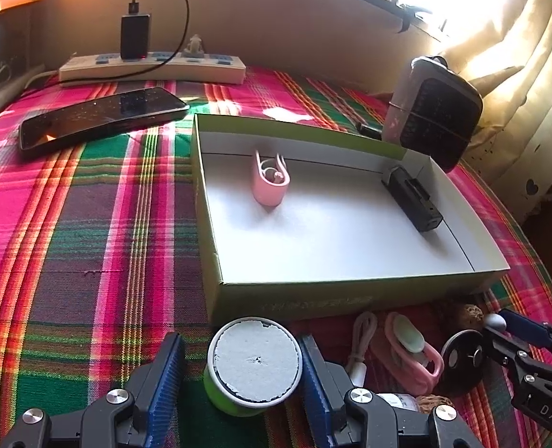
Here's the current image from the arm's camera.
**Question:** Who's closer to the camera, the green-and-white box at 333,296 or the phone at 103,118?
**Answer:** I'd say the green-and-white box.

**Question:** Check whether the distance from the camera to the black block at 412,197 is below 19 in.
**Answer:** yep

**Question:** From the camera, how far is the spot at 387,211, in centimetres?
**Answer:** It's 24.0 cm away.

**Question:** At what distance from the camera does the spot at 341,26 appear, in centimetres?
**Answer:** 46.7 cm.

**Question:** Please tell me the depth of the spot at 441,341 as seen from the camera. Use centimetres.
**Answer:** 16.1 cm, roughly.

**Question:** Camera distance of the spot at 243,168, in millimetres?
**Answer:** Looks like 221 mm.

